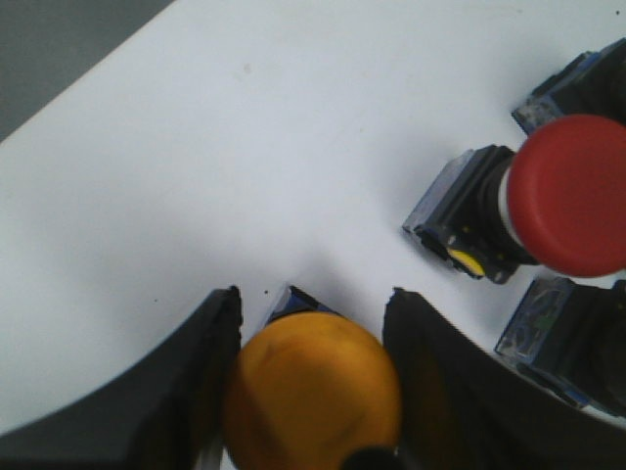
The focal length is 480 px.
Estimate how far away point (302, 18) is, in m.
0.183
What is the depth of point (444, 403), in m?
0.086
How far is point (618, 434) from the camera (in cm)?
6.6
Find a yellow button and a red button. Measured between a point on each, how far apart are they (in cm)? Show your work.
Yellow button: pixel (313, 393), depth ~ 9.6 cm
Red button: pixel (572, 191), depth ~ 11.0 cm
Gap in the image plane ~ 7.2 cm
Depth gap = 11.0 - 9.6 = 1.4 cm
Distance = sqrt(gap in the image plane**2 + depth gap**2) = sqrt(7.2**2 + 1.4**2) = 7.3 cm
